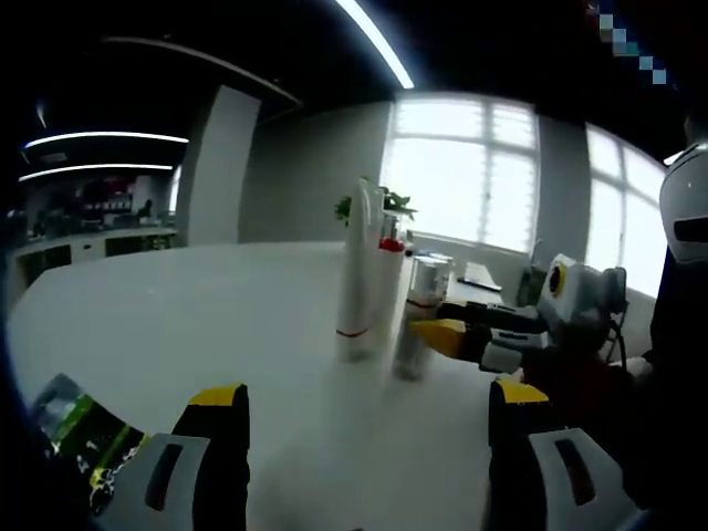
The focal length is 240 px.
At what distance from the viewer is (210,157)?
6.976 feet

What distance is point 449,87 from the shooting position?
6.390 ft

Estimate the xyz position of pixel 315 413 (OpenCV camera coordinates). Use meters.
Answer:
(-0.039, 0.106, 0.161)

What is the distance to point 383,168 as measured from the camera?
2461 mm

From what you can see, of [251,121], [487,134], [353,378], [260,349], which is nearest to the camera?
[353,378]

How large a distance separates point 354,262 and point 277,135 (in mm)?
4020

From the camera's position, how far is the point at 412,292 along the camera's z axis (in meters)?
0.21

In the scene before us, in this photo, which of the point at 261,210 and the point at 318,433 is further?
the point at 261,210

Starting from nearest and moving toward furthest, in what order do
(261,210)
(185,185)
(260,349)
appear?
(260,349) → (185,185) → (261,210)

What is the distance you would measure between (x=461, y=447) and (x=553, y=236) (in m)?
2.50

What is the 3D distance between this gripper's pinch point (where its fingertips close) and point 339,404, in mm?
78

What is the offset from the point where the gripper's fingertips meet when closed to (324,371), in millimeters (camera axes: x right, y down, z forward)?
(-38, 43, 97)

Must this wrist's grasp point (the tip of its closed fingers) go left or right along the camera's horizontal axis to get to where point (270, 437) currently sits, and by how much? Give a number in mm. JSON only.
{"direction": "left", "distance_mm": 63}

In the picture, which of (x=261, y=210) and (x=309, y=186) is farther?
(x=261, y=210)

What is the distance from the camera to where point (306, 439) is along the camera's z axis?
0.13 meters

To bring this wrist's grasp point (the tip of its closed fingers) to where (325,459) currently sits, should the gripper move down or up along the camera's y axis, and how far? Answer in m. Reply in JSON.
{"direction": "down", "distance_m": 0.068}

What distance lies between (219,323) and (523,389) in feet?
1.07

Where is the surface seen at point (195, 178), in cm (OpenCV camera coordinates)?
(-198.7, -117.1, 203.7)

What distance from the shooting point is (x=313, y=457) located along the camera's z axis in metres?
0.12

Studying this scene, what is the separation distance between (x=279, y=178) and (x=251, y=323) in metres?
3.49

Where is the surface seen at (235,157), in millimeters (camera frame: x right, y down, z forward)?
(-1700, -1585, 2439)

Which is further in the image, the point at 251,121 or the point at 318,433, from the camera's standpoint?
the point at 251,121

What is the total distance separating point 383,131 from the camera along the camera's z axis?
94.37 inches

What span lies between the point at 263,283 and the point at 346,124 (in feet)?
9.62

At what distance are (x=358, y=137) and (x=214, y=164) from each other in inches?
72.74

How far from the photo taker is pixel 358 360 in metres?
0.25

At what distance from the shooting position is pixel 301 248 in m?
1.15
